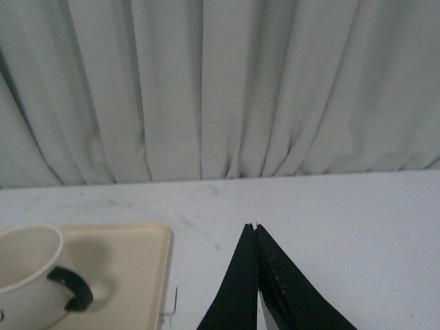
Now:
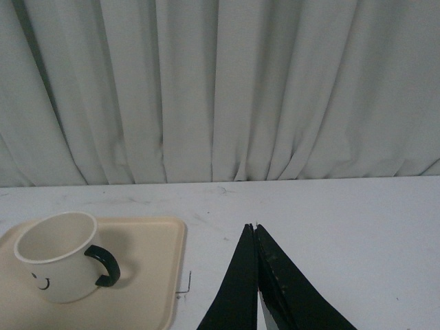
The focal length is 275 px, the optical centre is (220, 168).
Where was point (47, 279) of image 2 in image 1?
[1, 311]
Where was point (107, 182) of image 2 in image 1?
[85, 182]
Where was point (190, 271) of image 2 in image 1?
[177, 287]
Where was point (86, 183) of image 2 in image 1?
[62, 183]
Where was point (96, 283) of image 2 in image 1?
[65, 308]
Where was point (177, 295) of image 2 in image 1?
[161, 318]
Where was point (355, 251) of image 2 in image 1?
[361, 258]
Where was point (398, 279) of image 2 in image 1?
[410, 291]
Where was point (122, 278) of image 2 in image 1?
[98, 299]
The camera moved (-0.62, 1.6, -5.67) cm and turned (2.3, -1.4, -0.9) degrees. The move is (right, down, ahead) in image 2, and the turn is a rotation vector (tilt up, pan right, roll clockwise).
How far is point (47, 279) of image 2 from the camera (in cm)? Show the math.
Same point in image 1: (1, 311)
Lens distortion: small
With the camera's turn undone = (1, 311) rotated by (-2.3, 1.4, 0.9) degrees = (5, 319)
Shift in x = 5 - 47 = -42 px
Pixels from centre = 5 - 220 = -215 px
Depth = (focal length × move right - pixels from centre × move ahead) / shift = (275 × (-0.62) - (-215) × (-5.67)) / (-42) = (-170.5 - 1219.05) / (-42) = -1389.55 / (-42) = 33.1 cm
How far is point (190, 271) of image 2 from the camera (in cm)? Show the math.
Same point in image 1: (177, 287)
Lens distortion: small
With the camera's turn undone = (177, 287) rotated by (-2.3, 1.4, 0.9) degrees = (181, 299)
Shift in y = 299 - 271 = 28 px
Pixels from centre = 299 - 168 = 131 px
Depth = (focal length × move down - pixels from centre × move ahead) / shift = (275 × 1.6 - 131 × (-5.67)) / 28 = (440 - (-742.77)) / 28 = 1182.77 / 28 = 42.2 cm
